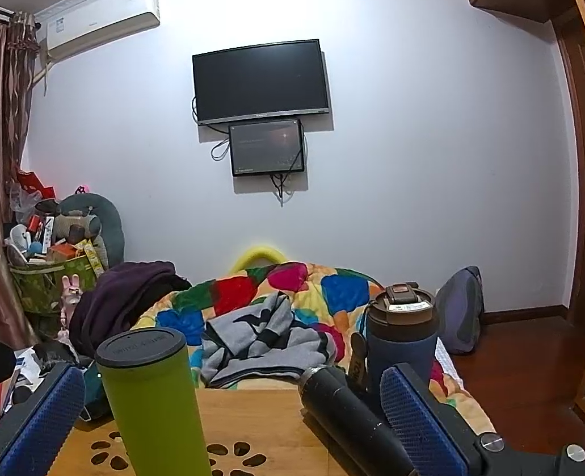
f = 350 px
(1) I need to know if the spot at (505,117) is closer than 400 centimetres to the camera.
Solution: yes
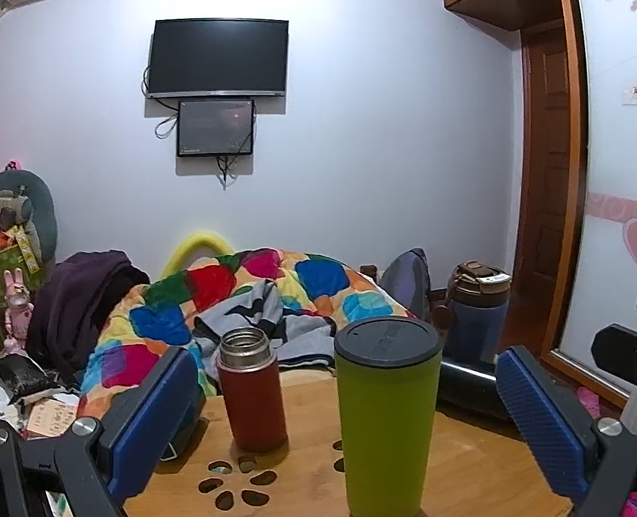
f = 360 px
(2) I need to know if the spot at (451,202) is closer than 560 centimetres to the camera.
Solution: yes
